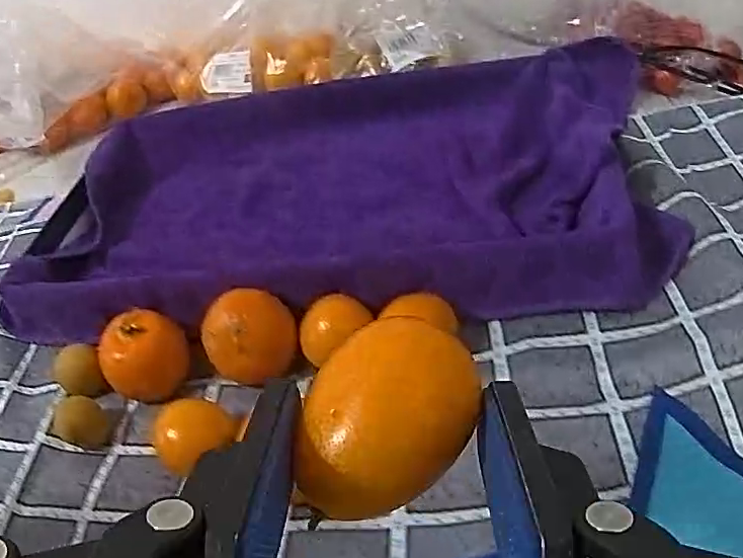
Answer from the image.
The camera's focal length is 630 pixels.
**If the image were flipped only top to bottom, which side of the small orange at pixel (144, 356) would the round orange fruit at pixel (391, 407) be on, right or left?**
Right

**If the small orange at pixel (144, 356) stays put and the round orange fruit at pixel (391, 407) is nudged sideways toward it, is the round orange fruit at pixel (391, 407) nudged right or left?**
Left

